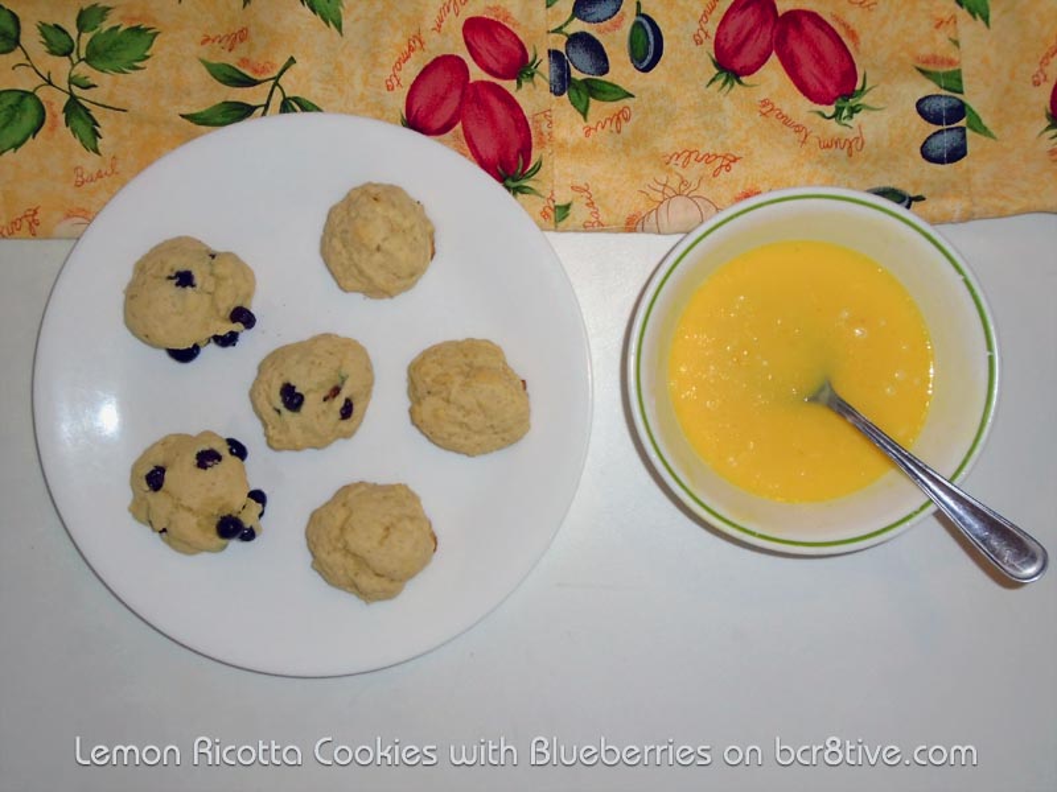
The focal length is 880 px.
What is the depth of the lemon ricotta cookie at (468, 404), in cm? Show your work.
Opposite edges: (408, 397), (528, 397)
Actual span across the line of sight ≈ 5.6 cm
Span in the image = 528 - 408 = 120 px
Distance from the camera = focal length * actual span / span in the image = 880 * 5.6 / 120 = 41.1 cm
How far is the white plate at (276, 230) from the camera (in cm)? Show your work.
Opposite edges: (318, 112), (318, 678)
Actual span across the line of sight ≈ 27.2 cm
Span in the image = 678 - 112 = 566 px
Distance from the camera = focal length * actual span / span in the image = 880 * 27.2 / 566 = 42.3 cm
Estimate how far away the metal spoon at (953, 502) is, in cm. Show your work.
Opposite edges: (814, 393), (1042, 574)
Actual span across the line of sight ≈ 12.5 cm
Span in the image = sqrt((1042 - 814)^2 + (574 - 393)^2) = 291 px
Distance from the camera = focal length * actual span / span in the image = 880 * 12.5 / 291 = 37.8 cm
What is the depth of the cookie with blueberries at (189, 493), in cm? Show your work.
Opposite edges: (129, 502), (266, 502)
Actual span across the line of sight ≈ 6.4 cm
Span in the image = 266 - 129 = 137 px
Distance from the camera = focal length * actual span / span in the image = 880 * 6.4 / 137 = 41.1 cm
